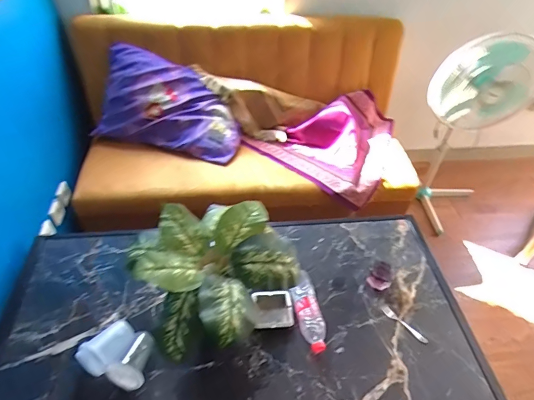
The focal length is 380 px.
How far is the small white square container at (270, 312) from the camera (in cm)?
104.1
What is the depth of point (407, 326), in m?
1.031
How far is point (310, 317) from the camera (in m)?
0.999
